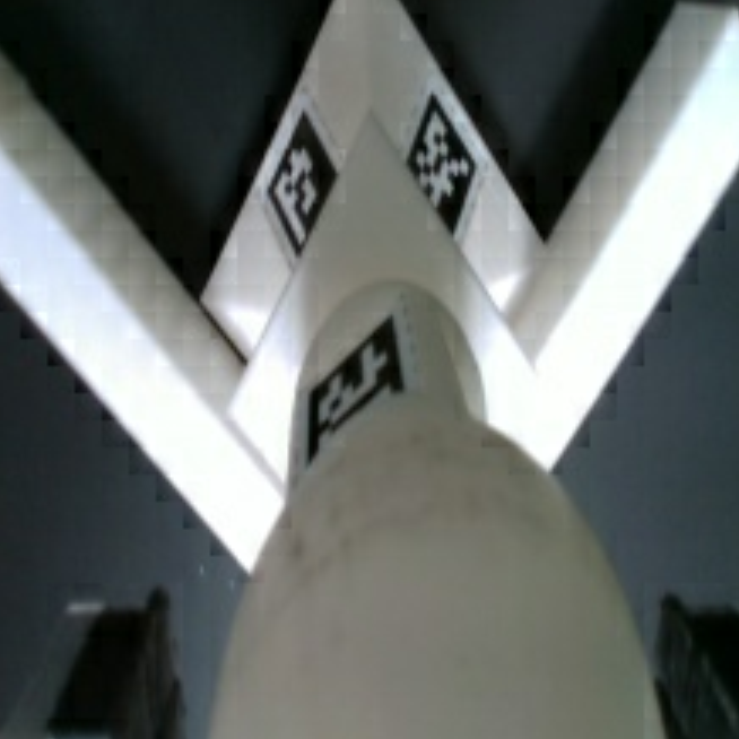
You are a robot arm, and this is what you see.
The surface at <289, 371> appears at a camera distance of 5 inches.
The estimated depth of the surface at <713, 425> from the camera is 8 inches.
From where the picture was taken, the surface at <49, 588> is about 9 inches away.
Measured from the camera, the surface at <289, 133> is 7 inches away.
